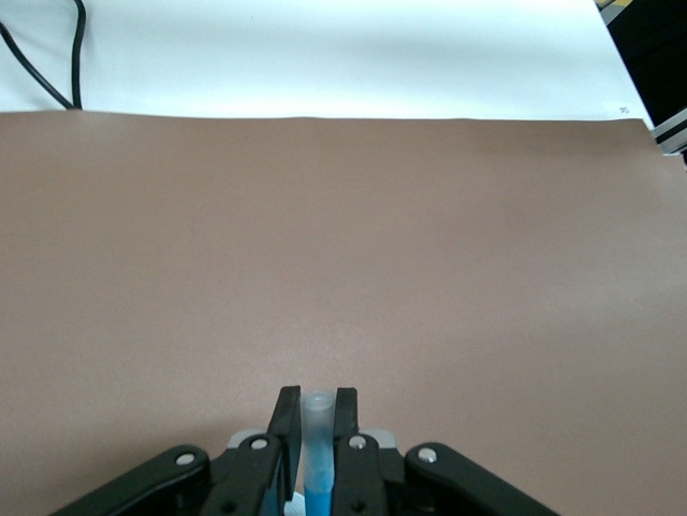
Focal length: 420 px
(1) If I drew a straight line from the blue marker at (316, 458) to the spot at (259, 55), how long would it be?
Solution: Approximately 0.416 m
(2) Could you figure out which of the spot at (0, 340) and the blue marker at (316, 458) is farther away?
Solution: The spot at (0, 340)
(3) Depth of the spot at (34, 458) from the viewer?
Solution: Approximately 0.272 m
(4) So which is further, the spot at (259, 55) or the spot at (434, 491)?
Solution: The spot at (259, 55)
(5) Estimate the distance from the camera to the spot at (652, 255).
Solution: Approximately 0.509 m
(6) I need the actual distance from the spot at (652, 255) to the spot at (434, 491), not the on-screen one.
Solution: Approximately 0.547 m
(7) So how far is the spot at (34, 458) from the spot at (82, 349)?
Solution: Approximately 0.072 m
